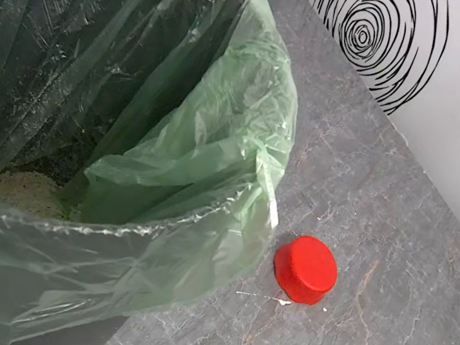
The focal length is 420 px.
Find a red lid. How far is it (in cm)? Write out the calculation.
Location: (307, 269)
Endpoints: (289, 243), (324, 296)
Apparent size = sqrt((324 - 289)^2 + (296 - 243)^2) = 64 px
Actual size: about 6.6 cm
Depth = focal length * actual size / apparent size = 420 * 6.6 / 64 = 43.3 cm
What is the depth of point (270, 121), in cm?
19.1
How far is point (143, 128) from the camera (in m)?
0.288
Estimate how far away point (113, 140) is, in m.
0.301
